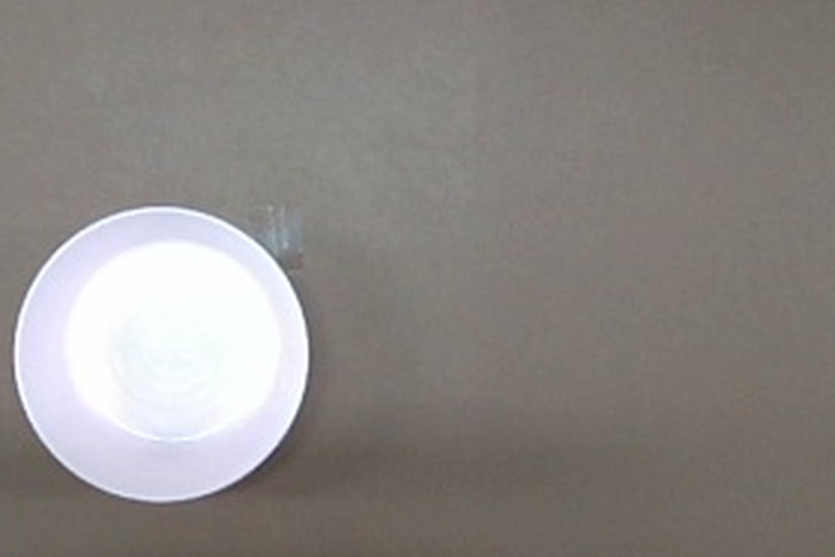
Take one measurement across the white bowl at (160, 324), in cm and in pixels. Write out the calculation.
Physical size ≈ 12.1 cm
Opposite edges: (161, 208), (161, 501)
Size in pixels = 501 - 208 = 293 px
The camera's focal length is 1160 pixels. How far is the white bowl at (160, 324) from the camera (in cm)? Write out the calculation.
Distance = focal length × physical size / size in pixels = 1160 × 12.1 / 293 = 47.9 cm
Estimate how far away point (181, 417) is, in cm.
51.5
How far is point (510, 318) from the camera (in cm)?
52.0
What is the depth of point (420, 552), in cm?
51.6
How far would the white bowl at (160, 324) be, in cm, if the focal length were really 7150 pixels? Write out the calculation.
Distance = focal length × physical size / size in pixels = 7150 × 12.1 / 293 = 295.3 cm
